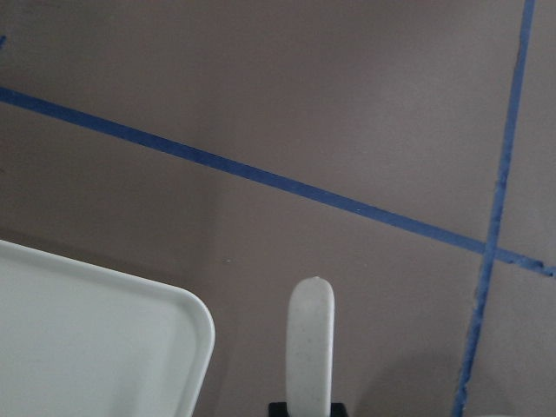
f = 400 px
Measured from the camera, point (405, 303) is 0.302 m away.
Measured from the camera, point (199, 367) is 0.264 m away.
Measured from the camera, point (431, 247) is 0.313 m away.
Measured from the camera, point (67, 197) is 0.272 m away.
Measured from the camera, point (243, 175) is 0.295 m away.
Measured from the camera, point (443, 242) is 0.315 m away.
